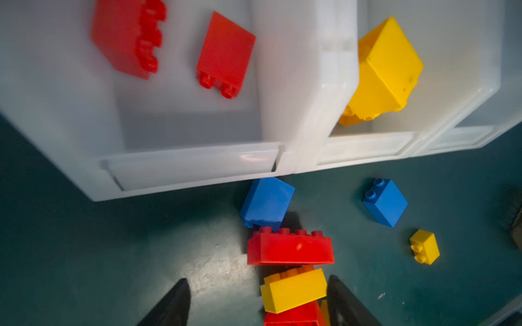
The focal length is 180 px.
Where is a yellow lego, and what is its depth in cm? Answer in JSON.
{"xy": [291, 289], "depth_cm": 14.0}
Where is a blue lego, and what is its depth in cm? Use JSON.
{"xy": [385, 201], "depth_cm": 18.6}
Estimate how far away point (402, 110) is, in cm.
15.4
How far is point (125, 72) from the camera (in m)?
0.116
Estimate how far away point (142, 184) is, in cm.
9.8
